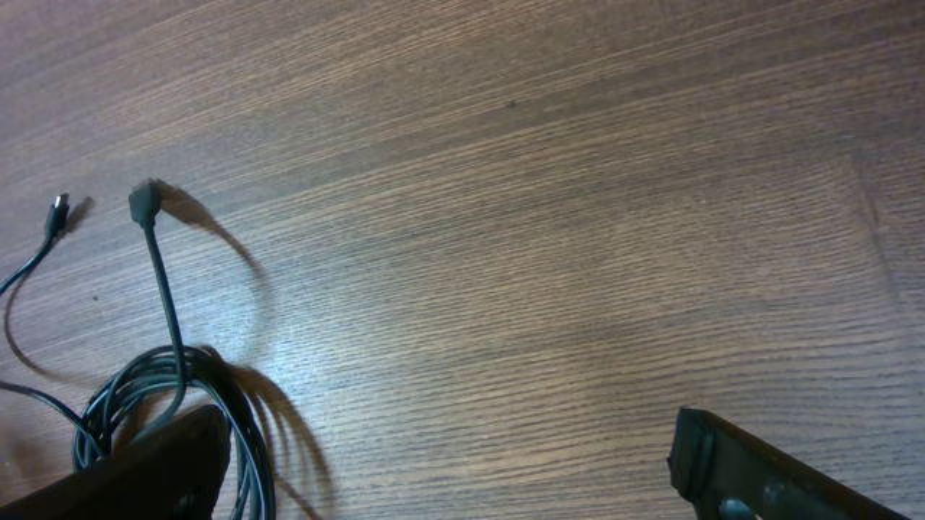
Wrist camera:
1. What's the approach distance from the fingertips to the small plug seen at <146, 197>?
6.8 inches
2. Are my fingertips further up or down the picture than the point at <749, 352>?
Down
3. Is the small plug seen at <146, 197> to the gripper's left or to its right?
Left
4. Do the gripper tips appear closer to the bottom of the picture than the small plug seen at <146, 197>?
Yes
